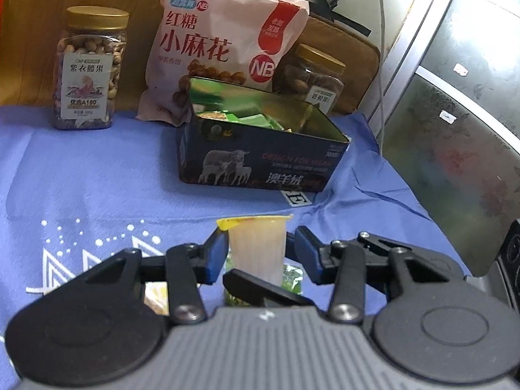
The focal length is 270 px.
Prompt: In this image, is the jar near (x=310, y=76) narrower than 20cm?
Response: Yes.

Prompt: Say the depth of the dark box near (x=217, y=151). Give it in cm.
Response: 27.2

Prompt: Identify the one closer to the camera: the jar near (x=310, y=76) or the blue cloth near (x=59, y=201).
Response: blue cloth

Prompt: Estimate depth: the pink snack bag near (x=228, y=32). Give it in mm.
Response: 323

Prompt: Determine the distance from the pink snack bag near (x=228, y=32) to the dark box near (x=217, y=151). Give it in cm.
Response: 17.4

